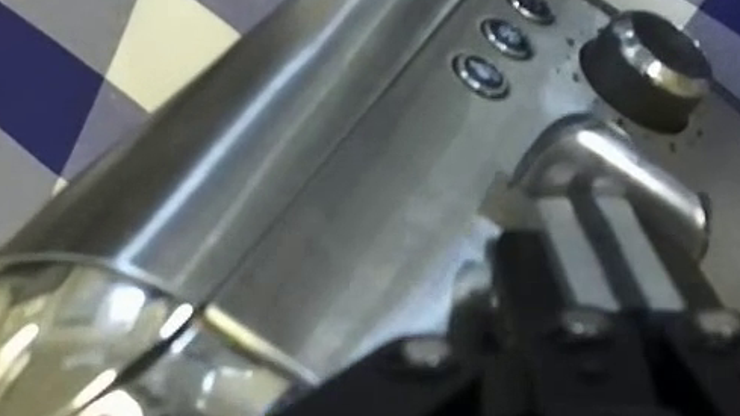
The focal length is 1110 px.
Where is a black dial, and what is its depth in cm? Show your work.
Position in the image: (648, 67)
Edge pixels: (601, 30), (695, 111)
Size in pixels = sqrt((695 - 601)^2 + (111 - 30)^2) = 124 px
True size ≈ 2.6 cm
Depth = focal length * true size / size in pixels = 1110 * 2.6 / 124 = 23.3 cm
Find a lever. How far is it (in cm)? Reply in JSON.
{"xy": [615, 161], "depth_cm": 20.0}
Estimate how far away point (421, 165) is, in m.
0.188
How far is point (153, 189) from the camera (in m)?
0.174
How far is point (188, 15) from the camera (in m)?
0.326
